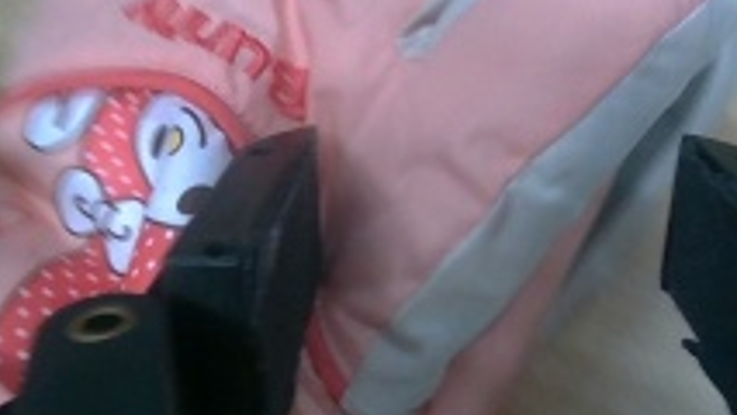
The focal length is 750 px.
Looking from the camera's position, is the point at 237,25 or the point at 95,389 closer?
the point at 95,389

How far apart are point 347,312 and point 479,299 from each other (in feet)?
0.05

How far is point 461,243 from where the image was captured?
86 millimetres

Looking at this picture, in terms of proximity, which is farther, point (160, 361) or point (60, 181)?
point (60, 181)

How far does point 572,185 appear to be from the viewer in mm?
88

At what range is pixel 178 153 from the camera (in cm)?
9.2

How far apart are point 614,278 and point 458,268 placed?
0.09 metres

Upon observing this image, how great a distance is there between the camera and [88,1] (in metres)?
0.11

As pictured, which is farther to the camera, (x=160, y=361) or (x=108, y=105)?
(x=108, y=105)

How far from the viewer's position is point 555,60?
0.284ft

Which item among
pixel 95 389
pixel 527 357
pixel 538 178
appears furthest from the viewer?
pixel 527 357

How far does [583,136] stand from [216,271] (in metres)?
0.04

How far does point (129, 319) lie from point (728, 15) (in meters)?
0.08

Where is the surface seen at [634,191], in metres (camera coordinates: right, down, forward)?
(0.058, -0.003, 0.160)

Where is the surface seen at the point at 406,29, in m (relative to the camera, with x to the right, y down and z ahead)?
(0.005, -0.022, 0.093)

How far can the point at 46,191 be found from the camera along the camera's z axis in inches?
3.79

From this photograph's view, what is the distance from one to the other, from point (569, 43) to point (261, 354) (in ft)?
0.16

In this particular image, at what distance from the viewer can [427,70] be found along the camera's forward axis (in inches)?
3.57

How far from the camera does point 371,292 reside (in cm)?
9.1

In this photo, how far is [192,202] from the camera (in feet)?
0.30

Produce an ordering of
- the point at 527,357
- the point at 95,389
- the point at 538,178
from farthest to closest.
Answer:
the point at 527,357
the point at 538,178
the point at 95,389

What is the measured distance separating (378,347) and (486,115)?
0.100ft

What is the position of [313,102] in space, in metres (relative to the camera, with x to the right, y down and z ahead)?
(-0.007, -0.014, 0.096)
